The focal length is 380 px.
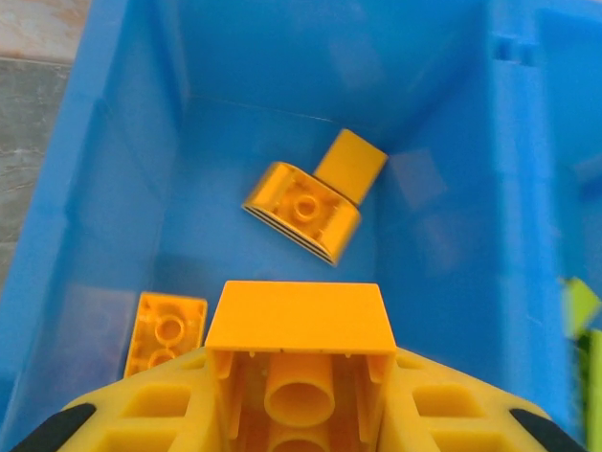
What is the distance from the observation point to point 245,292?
77 mm

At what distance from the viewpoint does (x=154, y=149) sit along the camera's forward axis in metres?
0.18

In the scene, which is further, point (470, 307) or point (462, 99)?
point (462, 99)

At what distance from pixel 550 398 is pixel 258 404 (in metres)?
0.09

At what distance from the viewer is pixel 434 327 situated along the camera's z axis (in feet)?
0.51

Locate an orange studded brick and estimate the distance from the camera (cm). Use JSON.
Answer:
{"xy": [166, 330], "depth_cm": 17.6}

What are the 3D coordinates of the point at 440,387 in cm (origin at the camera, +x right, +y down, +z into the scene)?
(2.6, 2.9, 6.9)

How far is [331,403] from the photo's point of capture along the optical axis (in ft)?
0.24

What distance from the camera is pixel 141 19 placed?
135 mm

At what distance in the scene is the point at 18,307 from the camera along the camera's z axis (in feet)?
0.30

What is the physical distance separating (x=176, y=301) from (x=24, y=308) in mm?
89

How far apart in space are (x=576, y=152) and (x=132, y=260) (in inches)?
11.09

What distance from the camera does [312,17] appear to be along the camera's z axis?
16.8 cm

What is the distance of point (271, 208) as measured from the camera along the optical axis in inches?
8.07

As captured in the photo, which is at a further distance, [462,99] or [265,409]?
[462,99]

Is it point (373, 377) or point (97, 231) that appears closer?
point (373, 377)

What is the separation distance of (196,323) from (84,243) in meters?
0.08

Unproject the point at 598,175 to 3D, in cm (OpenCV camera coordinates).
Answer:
(20.4, -3.4, 25.9)
